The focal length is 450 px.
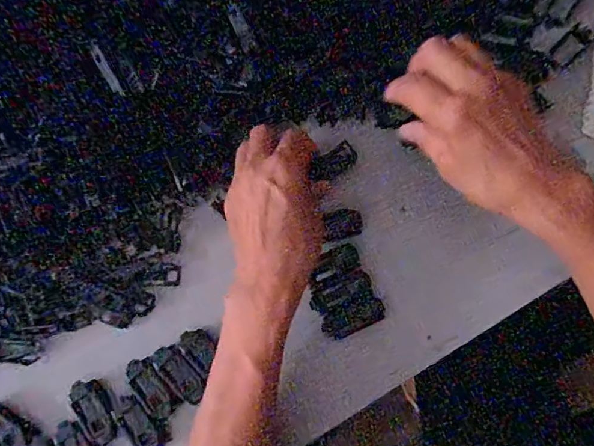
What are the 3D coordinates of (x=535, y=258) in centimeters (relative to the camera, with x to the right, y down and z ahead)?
(18.6, 2.8, 32.7)

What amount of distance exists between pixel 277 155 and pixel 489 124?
138 mm

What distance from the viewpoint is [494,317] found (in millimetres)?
341

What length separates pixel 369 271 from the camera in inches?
14.32

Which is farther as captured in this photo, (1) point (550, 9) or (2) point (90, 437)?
(1) point (550, 9)

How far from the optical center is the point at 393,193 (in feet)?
1.22

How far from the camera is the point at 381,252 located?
36.6 centimetres

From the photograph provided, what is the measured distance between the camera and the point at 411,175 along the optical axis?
0.37 metres

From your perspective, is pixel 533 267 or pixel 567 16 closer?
pixel 533 267

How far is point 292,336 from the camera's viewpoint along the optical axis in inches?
13.34

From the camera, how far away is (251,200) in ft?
1.02

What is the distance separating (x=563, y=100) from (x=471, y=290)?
192 millimetres

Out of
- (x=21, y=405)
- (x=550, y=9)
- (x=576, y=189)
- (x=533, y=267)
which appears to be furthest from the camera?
(x=550, y=9)

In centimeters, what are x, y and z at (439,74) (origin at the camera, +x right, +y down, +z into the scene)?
(9.3, -9.4, 28.3)

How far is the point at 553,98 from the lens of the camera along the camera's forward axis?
0.38m

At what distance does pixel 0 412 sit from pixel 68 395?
0.181 feet

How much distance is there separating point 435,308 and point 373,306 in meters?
0.05

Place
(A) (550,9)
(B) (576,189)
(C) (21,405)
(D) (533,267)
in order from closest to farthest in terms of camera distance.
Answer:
(B) (576,189) → (D) (533,267) → (C) (21,405) → (A) (550,9)

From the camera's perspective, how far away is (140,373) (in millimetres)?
356

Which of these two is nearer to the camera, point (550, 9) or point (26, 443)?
point (26, 443)

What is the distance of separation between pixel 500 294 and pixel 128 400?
0.30 metres

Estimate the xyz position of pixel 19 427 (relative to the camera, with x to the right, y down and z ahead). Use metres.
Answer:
(-0.206, 0.155, 0.360)

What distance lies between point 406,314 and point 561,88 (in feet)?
0.81
